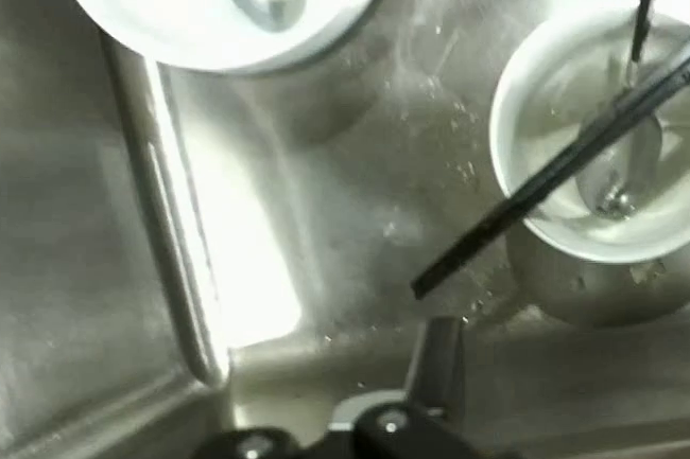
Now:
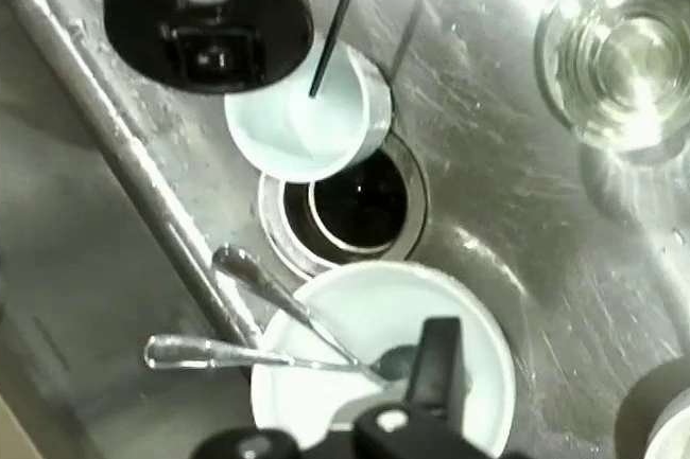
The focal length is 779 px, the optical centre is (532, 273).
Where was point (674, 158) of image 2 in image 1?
out of view
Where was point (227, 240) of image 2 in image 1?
out of view
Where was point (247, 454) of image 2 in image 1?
on the gripper
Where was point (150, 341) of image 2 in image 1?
out of view
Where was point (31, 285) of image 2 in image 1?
out of view
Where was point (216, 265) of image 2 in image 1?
out of view
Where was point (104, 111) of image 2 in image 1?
out of view
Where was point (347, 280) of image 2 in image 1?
out of view
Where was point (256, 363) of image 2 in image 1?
out of view
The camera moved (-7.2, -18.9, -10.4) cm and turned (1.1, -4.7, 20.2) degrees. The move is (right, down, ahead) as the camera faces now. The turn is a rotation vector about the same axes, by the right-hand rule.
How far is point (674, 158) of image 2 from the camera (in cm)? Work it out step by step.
Match in image 1: out of view, so can't triangulate
Depth by eye ≈ 48.8 cm
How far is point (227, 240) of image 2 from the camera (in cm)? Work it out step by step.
Match in image 1: out of view, so can't triangulate
Depth by eye ≈ 54.3 cm
